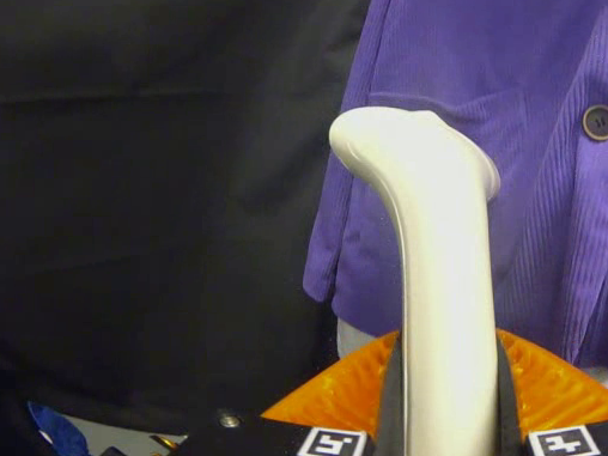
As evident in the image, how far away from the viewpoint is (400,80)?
0.233 meters

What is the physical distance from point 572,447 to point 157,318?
36.02 inches

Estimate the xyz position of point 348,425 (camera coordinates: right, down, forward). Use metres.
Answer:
(0.006, 0.062, 0.095)

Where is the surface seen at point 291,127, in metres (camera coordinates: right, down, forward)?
(-0.033, -0.235, 0.802)

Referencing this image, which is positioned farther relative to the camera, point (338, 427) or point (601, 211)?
point (601, 211)

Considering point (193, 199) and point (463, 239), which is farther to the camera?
point (193, 199)

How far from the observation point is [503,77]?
19.7 cm

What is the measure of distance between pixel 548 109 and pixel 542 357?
0.164 meters

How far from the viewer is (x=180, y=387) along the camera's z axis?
943mm

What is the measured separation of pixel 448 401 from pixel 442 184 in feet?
0.281

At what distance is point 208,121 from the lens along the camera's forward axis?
72.9cm

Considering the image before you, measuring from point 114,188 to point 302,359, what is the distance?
72.4cm

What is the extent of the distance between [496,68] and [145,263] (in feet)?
2.558

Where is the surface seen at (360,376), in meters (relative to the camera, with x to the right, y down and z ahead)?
(0.014, 0.055, 0.119)

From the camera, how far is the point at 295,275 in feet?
3.174

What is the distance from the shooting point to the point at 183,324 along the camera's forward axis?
2.921 ft

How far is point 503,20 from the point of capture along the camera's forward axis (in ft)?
0.596

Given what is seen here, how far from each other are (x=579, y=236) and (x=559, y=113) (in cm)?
8.3

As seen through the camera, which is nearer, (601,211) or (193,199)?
(601,211)

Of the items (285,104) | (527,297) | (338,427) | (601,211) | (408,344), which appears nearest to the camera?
(338,427)

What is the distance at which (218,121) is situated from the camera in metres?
0.736

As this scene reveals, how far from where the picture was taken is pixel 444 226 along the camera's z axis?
12.7 centimetres

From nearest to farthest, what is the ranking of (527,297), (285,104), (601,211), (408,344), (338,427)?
(338,427), (408,344), (601,211), (527,297), (285,104)
